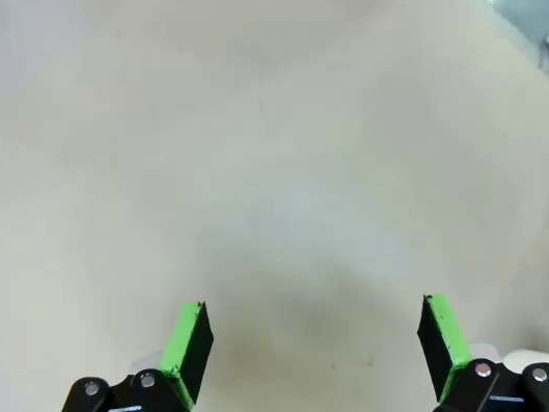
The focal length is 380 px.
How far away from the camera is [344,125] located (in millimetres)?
259

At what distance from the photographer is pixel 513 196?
0.26m

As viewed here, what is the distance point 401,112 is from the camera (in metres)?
0.26

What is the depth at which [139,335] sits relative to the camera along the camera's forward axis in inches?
9.27

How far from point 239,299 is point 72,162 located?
154mm

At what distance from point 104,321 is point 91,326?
11 mm

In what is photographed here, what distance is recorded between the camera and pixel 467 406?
0.07m

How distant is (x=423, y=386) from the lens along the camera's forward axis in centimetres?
24.3

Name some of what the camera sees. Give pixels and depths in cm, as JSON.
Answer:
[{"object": "tan table", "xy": [273, 111], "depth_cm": 25.7}]

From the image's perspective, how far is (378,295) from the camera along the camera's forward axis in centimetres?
24.8

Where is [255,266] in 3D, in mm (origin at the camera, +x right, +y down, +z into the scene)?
(-12, 39, 245)

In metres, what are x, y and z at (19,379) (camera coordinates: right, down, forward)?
(-0.201, 0.133, 0.224)

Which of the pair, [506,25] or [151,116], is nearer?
[151,116]

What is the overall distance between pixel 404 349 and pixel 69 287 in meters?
0.24

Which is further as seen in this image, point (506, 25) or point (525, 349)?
point (506, 25)

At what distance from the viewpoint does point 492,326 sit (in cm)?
25.1

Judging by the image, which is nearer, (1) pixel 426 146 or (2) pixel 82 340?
(2) pixel 82 340

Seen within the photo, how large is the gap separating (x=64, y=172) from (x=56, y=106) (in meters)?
0.05
